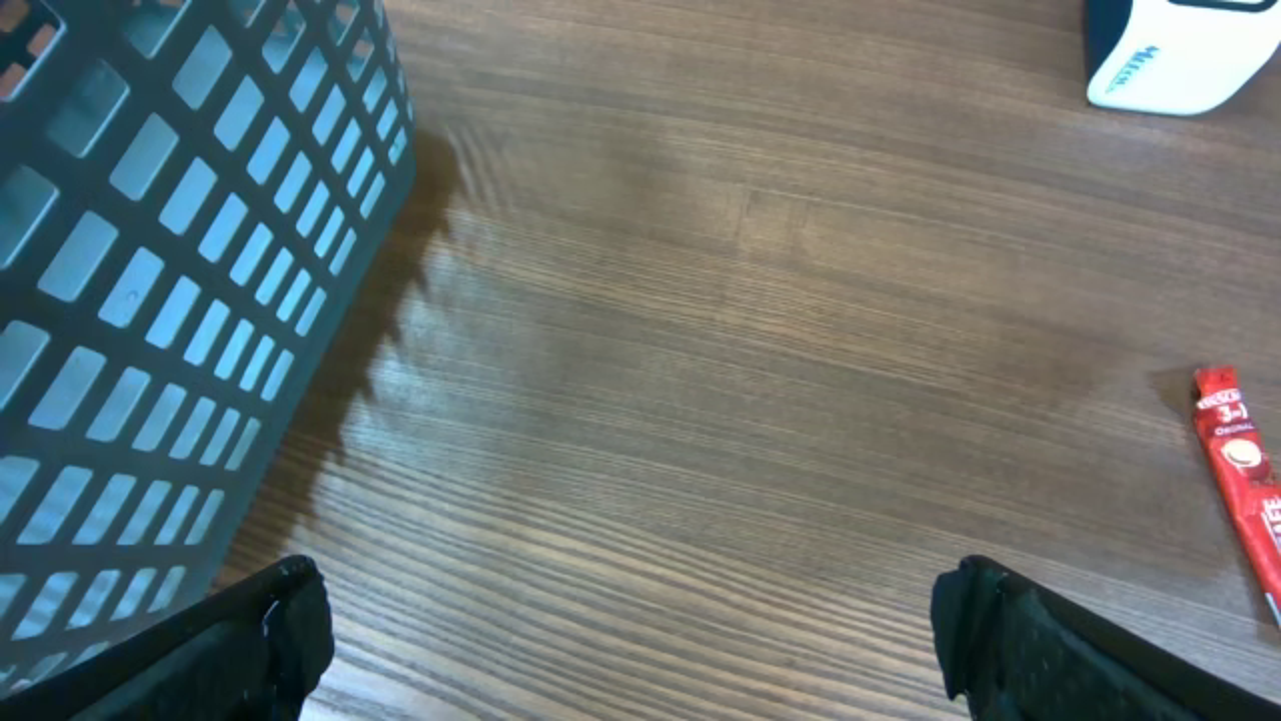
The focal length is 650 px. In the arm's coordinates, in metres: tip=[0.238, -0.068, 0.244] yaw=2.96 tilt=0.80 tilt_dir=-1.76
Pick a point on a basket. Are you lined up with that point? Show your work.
Basket: at (207, 119)
Where the gripper would land if lowered straight down: (633, 593)
Error right in the image ≈ -0.147 m
Error up in the image ≈ 0.150 m
Image right, in the arm's axes = (cos(yaw), sin(yaw)) = (cos(2.96), sin(2.96)) = (-0.984, 0.181)
Image up, in the arm's axes = (-sin(yaw), cos(yaw)) = (-0.181, -0.984)
Move = error right × image right + error up × image up = -0.147 × (-0.984, 0.181) + 0.150 × (-0.181, -0.984) = (0.117, -0.174) m
New position = tip + move = (0.238, -0.068) + (0.117, -0.174) = (0.355, -0.242) m
Distance to move = √(0.117² + (-0.174)²) = 0.210 m
Lined up (within 0.02 m)? 0.210 ≥ 0.02, so no
